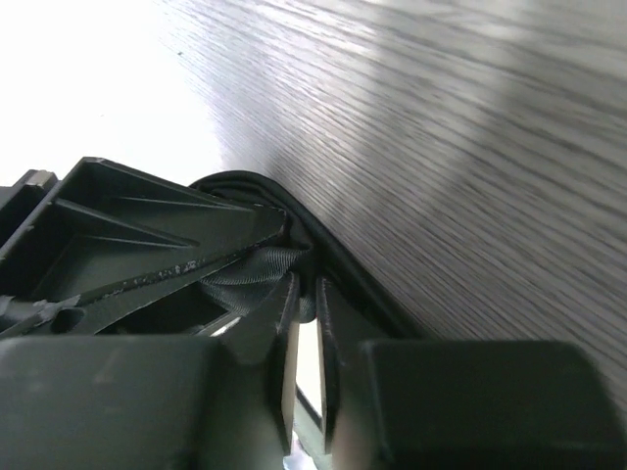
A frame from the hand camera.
Distance of the point at (517, 299) from the lens? Reply in plain English.
The z-distance from the camera to the point at (517, 299) is 8.1 centimetres.
Farther one, the point at (79, 124) or the point at (378, 290)? Reply in plain English.
Comparing the point at (378, 290) and the point at (79, 124), the more distant object is the point at (79, 124).
How far off is the point at (381, 20) from whoever took this picture? Reply in plain English.
The range from the camera to the point at (381, 20) is 7.8 centimetres.
Tell me the distance from the viewpoint to the point at (428, 292). Reply in plain English.
Looking through the camera, the point at (428, 292) is about 10.6 centimetres away.
